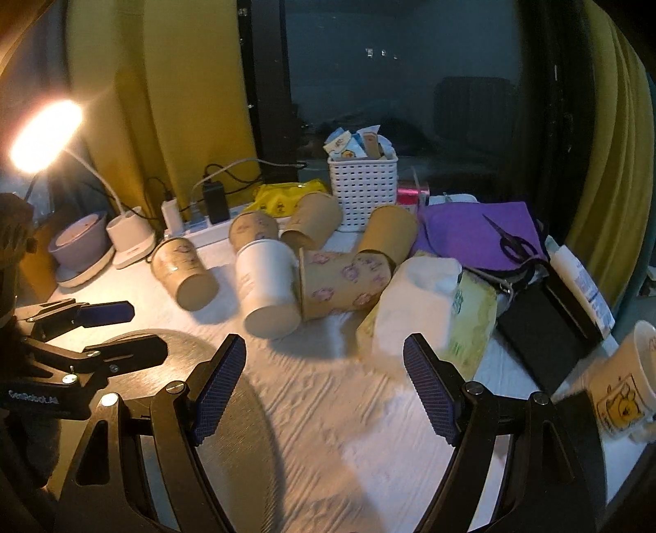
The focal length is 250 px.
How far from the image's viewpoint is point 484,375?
0.577 ft

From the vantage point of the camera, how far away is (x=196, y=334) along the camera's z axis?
0.246m

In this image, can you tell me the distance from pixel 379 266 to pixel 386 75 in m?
0.440

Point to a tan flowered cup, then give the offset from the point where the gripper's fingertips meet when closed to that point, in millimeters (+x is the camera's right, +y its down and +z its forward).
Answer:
(182, 272), offset (-161, -32, 122)

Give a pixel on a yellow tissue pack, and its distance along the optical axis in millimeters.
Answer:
[434,315], 162 millimeters

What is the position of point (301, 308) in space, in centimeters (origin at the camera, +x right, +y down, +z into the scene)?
(-2.1, 3.5, 22.3)

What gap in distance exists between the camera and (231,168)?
0.395m

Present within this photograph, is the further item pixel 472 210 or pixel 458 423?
pixel 472 210

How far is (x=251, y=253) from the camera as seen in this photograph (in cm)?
24.6

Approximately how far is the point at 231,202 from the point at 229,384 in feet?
1.347

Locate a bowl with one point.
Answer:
[80,243]

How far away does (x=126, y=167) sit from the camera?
0.328 m

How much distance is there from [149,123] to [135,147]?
5.0 cm

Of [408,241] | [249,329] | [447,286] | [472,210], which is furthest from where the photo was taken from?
[472,210]

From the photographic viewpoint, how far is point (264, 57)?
1.056 feet

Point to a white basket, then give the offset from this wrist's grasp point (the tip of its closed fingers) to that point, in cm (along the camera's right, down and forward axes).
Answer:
[363,190], offset (5.4, -15.0, 22.3)

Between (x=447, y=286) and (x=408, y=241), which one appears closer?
(x=447, y=286)

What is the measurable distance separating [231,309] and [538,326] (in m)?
0.335

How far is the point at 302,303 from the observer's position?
0.720 ft

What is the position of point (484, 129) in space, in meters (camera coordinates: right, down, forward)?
(0.450, -0.394, 0.530)

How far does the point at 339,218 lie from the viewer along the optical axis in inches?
14.45
